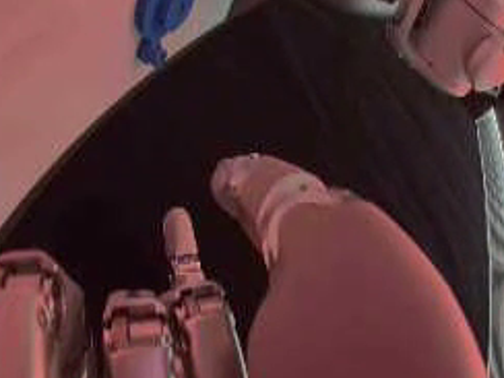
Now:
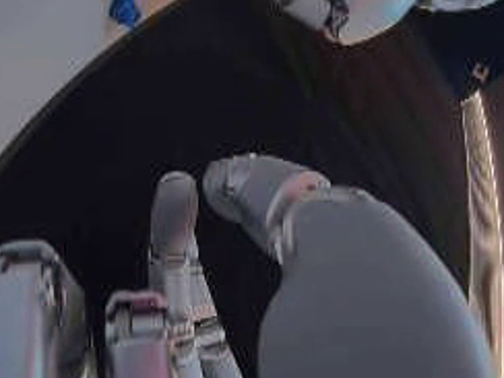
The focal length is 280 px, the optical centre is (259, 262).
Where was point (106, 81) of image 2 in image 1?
[133, 116]
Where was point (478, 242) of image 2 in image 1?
[496, 261]
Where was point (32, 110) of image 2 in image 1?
[64, 144]
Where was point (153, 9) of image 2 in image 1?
[178, 47]
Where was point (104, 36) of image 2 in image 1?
[132, 74]
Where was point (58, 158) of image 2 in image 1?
[89, 189]
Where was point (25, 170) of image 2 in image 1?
[58, 200]
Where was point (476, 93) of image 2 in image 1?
[490, 111]
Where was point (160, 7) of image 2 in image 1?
[183, 45]
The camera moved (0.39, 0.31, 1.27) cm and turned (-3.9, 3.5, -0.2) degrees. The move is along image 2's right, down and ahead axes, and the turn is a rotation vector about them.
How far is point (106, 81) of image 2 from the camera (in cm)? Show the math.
Match in image 1: (133, 116)
Lens distortion: too large to triangulate
Depth by eye ≈ 22.1 cm
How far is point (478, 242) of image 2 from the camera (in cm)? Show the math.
Match in image 1: (496, 261)
Lens distortion: too large to triangulate
Depth by eye ≈ 181.9 cm
